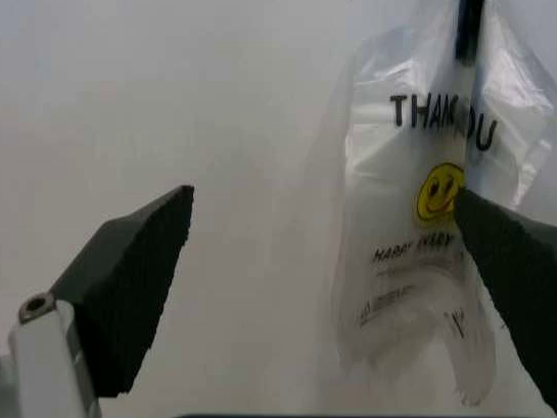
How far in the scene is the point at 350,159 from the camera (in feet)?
1.232

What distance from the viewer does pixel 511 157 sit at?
348mm

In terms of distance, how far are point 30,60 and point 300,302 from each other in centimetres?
41.7

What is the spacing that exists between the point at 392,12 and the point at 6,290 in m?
0.585

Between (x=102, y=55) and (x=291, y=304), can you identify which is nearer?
(x=102, y=55)

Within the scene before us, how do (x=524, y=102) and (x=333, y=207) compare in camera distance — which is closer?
(x=524, y=102)

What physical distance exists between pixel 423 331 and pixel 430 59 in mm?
299

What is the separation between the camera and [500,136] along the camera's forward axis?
35.1 centimetres

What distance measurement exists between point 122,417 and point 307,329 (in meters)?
0.301

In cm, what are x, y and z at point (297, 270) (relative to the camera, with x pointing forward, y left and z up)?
(48.4, -2.9, -6.7)

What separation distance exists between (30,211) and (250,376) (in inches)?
13.73

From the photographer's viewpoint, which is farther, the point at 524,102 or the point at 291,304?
the point at 291,304

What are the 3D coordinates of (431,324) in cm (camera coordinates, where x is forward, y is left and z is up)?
(49.3, -23.3, -13.1)

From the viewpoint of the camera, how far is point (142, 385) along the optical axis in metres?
0.511

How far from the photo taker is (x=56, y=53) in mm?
405

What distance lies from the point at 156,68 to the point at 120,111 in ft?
0.205

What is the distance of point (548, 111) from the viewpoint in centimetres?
34.5

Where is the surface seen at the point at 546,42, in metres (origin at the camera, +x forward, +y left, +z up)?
(0.431, -0.368, 0.171)

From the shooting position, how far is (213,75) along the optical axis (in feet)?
1.377

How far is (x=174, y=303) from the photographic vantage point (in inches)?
19.06

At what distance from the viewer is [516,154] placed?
0.345 m
